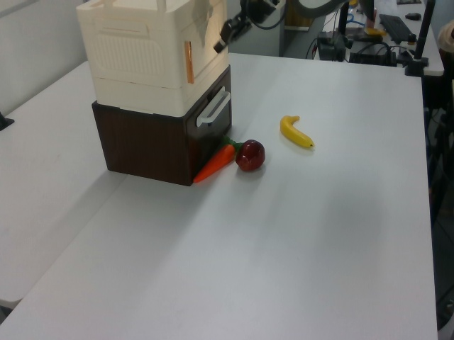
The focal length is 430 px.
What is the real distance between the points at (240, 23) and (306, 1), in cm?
20.1
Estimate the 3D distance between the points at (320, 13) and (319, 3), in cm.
2.3
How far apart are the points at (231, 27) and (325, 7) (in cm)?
23.5
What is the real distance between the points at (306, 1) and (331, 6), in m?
0.05
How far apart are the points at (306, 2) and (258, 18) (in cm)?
17.4
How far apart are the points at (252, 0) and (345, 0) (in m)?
0.23
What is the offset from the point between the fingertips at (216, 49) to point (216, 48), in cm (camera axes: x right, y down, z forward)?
0.0, 0.0, -1.5
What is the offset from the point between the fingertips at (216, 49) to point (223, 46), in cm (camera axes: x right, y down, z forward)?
1.6, -0.4, -1.7
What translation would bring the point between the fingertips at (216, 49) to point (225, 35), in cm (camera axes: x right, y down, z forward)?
2.2, -2.0, -5.3
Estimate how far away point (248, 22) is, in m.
1.04
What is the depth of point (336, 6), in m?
0.85
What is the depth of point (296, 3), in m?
0.87
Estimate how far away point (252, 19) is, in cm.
100.4
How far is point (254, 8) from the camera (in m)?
0.99
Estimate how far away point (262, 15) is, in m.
1.00
